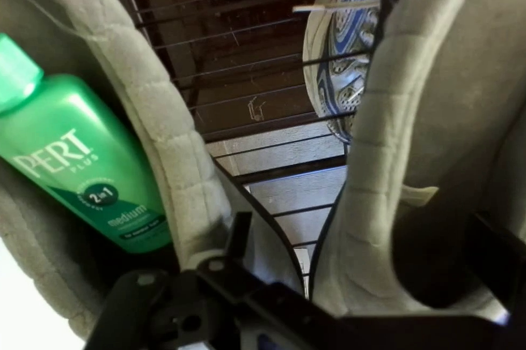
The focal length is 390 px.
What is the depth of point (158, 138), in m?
0.140
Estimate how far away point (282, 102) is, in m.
0.545
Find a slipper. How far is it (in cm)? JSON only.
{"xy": [493, 58], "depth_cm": 14.6}
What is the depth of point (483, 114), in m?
0.157
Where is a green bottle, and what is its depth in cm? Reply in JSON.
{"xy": [55, 131], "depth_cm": 12.6}
